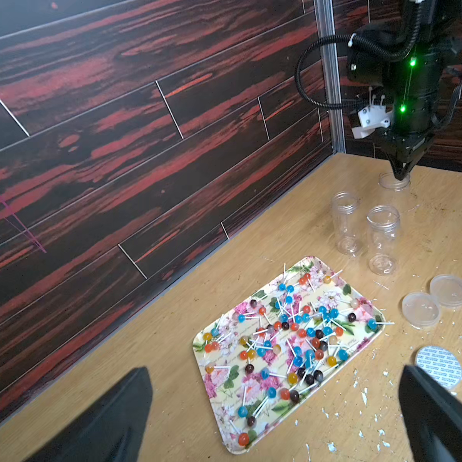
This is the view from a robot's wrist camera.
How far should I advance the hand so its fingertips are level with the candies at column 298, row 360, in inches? 8.7
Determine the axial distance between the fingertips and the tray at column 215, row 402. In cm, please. 18.6
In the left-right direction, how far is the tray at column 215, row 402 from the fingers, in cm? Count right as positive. -8.5
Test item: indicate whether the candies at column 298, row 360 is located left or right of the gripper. right
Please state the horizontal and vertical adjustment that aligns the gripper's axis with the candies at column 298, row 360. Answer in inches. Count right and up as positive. [1.8, -10.5]
